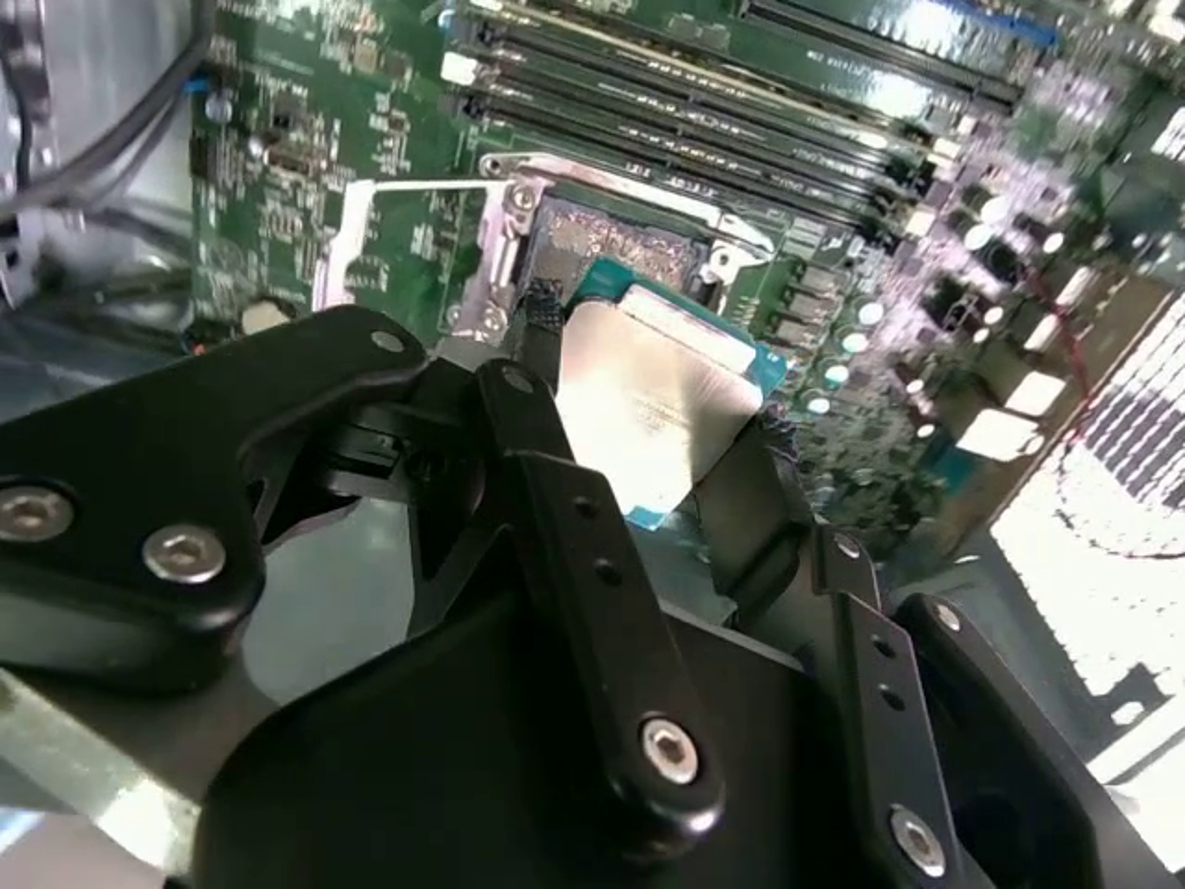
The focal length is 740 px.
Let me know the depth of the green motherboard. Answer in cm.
23.8
